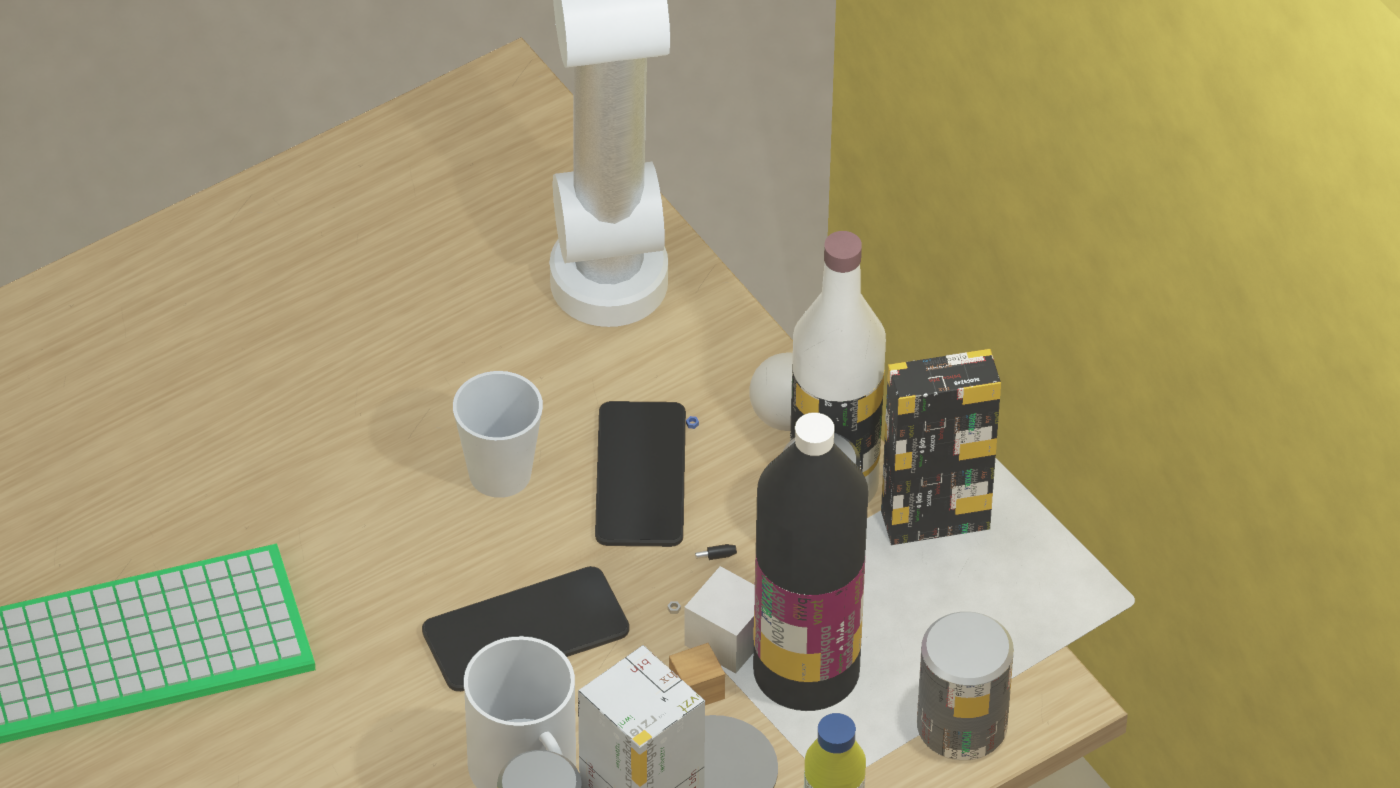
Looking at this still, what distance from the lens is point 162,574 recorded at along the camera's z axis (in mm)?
4579

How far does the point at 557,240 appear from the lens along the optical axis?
4794 mm

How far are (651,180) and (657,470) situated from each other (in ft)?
0.820

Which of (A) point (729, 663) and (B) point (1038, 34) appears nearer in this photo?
(A) point (729, 663)

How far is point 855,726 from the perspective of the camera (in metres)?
4.327

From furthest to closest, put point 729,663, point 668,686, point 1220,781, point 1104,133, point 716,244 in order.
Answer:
point 716,244 → point 1220,781 → point 1104,133 → point 729,663 → point 668,686

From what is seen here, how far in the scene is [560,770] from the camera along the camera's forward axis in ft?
14.176

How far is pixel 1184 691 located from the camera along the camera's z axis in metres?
5.273

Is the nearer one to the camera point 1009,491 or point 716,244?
point 1009,491

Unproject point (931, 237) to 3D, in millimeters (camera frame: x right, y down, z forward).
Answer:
(222, -150, 5310)

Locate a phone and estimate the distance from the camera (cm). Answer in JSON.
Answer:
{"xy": [531, 612], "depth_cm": 456.3}

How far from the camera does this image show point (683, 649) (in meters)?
4.550

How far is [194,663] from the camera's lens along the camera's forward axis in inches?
177.82

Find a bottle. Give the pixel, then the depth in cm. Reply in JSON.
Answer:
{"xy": [835, 755], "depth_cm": 433.0}

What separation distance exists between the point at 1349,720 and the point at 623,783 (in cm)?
96.8

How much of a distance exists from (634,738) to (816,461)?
266 millimetres

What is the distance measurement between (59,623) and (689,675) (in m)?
0.522

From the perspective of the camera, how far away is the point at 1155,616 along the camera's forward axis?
525.5cm

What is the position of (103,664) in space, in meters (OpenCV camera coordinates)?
(-0.487, 0.221, 4.515)
